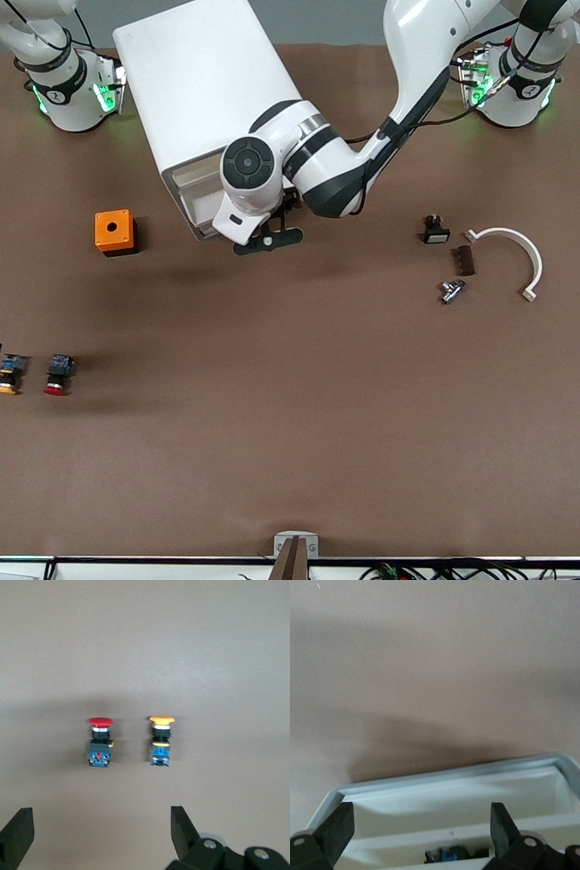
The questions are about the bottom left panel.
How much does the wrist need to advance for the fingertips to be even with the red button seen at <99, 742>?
218 mm

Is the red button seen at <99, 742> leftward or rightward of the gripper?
Left

